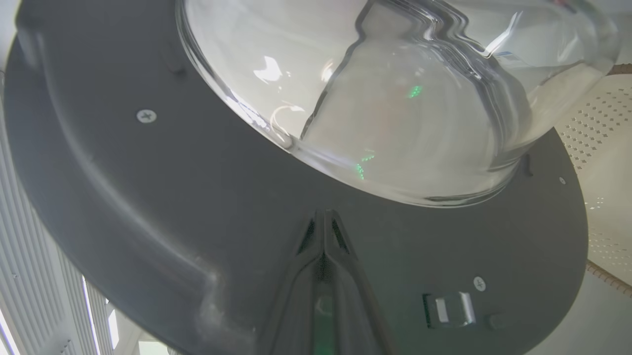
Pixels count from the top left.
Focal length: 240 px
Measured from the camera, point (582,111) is 35 cm away.
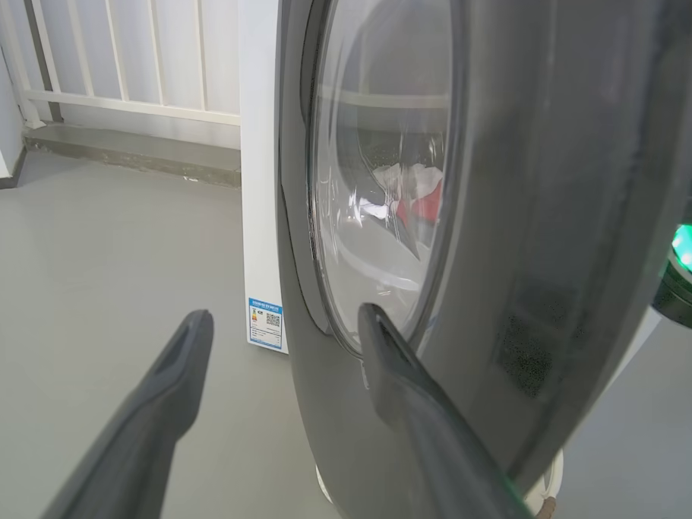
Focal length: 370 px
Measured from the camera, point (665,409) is 74 cm away.
